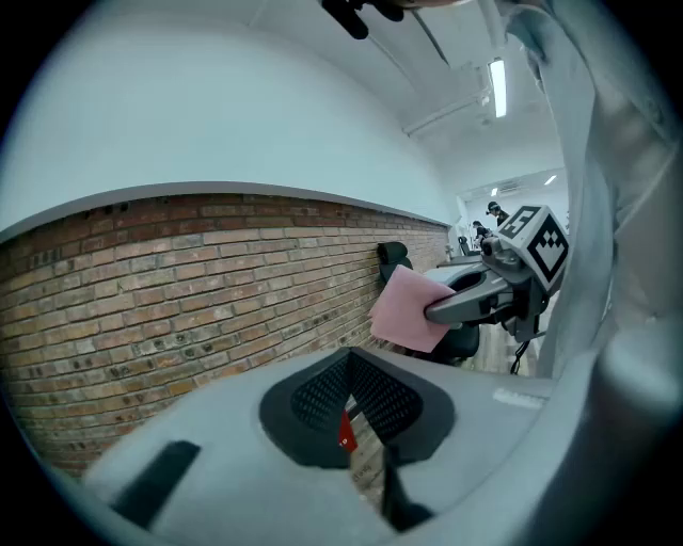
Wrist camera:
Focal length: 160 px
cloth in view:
Yes.
